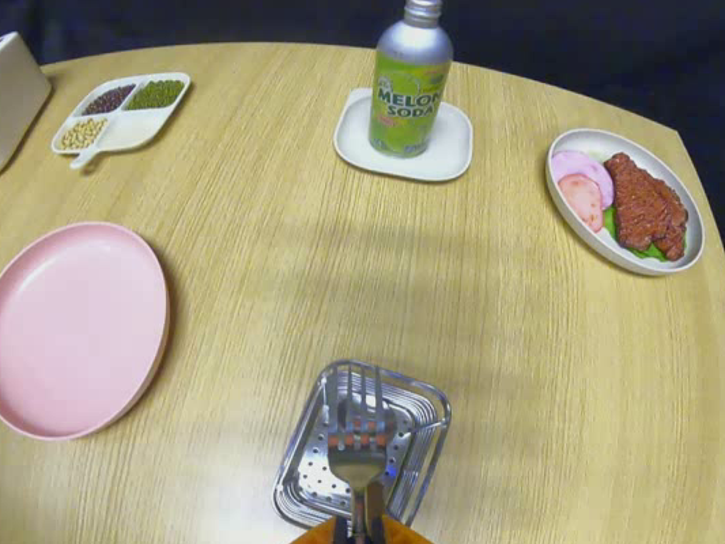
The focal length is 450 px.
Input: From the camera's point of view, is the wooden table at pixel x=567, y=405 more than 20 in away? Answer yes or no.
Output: no
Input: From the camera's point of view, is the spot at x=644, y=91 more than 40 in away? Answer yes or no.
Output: no
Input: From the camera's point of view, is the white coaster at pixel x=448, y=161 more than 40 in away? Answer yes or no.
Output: no
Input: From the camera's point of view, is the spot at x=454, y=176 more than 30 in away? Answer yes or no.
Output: no
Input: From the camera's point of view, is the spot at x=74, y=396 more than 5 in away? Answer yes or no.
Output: yes
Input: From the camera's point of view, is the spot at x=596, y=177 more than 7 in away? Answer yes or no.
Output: yes
